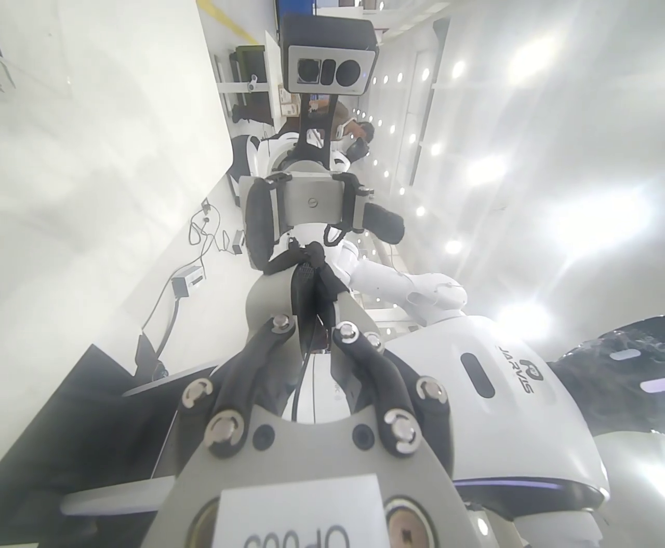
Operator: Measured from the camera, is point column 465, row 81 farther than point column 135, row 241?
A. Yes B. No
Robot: A
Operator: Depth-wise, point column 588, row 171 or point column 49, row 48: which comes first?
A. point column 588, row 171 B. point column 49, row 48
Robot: B
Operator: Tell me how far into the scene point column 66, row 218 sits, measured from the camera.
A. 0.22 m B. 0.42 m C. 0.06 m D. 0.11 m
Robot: A
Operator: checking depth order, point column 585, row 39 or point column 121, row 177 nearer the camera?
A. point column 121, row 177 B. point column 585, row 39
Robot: A
